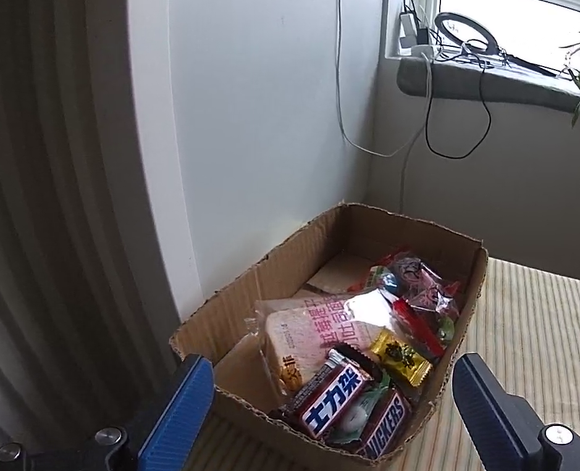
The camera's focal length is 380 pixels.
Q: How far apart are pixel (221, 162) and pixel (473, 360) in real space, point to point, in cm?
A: 25.9 centimeters
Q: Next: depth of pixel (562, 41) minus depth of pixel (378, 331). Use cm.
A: 75.4 centimeters
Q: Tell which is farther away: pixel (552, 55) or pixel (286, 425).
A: Pixel (552, 55)
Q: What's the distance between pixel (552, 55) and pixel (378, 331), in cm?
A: 143.9 centimeters
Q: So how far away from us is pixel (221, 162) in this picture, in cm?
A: 30.8 centimeters
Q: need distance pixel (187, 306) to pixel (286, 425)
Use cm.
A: 13.6 centimeters
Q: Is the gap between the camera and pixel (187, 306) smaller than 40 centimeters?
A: Yes
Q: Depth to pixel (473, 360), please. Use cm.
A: 9.2 centimeters
